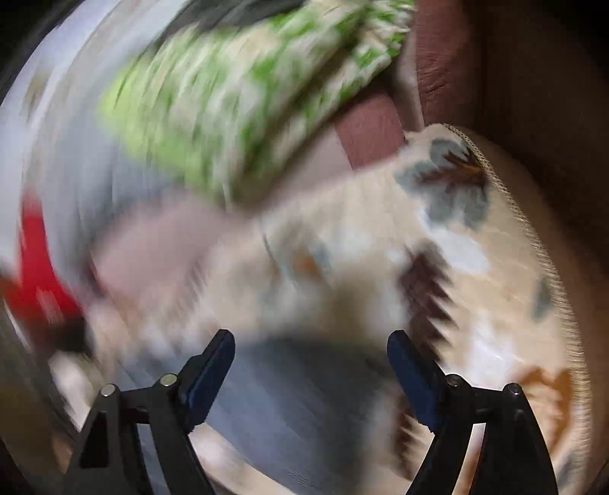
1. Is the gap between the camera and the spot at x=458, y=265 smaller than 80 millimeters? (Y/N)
N
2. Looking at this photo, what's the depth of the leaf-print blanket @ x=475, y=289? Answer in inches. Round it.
7 inches
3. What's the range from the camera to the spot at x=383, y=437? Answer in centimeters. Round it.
16 centimeters
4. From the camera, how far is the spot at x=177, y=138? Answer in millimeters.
197 millimeters
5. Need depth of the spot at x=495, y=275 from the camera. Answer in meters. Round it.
0.17 meters
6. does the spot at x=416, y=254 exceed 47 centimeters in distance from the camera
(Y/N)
N
